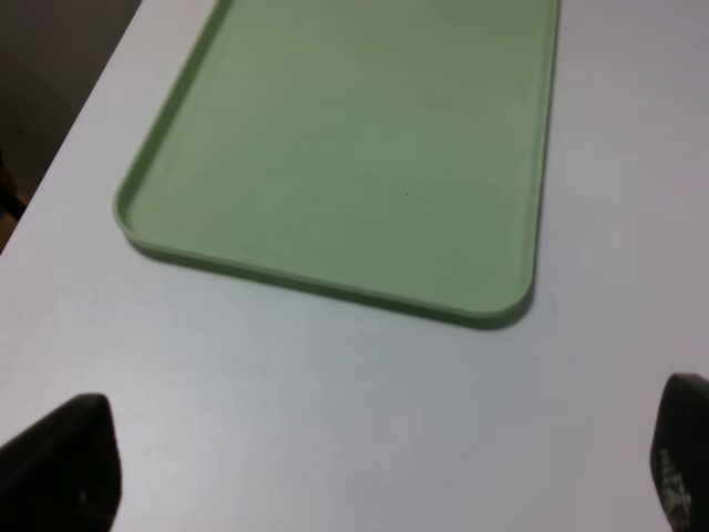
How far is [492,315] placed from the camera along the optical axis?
35.5 centimetres

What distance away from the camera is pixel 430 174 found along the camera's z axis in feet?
1.340

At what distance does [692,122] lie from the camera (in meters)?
0.442

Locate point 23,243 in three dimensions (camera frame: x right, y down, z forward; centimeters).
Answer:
(-18.3, -1.0, 37.9)

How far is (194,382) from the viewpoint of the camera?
0.338m

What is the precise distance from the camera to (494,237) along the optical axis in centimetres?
38.5

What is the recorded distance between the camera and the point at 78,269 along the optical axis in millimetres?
372

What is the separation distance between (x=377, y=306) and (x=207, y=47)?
226 millimetres

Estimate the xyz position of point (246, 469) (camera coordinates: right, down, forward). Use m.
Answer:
(-0.049, 0.096, 0.315)

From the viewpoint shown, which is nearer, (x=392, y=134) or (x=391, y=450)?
(x=391, y=450)

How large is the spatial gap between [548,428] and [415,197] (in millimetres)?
149

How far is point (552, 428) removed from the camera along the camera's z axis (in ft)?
1.079

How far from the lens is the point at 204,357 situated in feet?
1.133

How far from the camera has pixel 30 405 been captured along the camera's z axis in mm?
330

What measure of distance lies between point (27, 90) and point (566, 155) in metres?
0.763

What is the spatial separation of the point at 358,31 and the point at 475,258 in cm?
20.0

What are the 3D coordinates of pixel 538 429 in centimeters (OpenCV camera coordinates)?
(9.0, 8.1, 32.8)

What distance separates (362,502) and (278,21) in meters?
0.333
